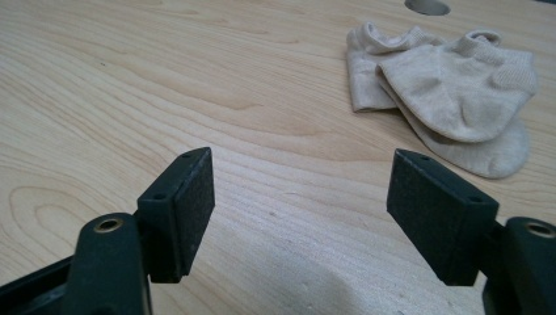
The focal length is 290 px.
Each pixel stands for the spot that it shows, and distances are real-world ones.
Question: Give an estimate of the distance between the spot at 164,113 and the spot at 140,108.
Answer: 0.019 m

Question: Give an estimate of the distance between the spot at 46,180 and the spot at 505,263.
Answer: 0.203 m

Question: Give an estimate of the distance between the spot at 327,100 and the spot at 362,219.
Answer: 0.096 m

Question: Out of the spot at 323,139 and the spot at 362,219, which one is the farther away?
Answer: the spot at 323,139

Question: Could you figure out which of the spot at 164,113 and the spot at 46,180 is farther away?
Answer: the spot at 164,113

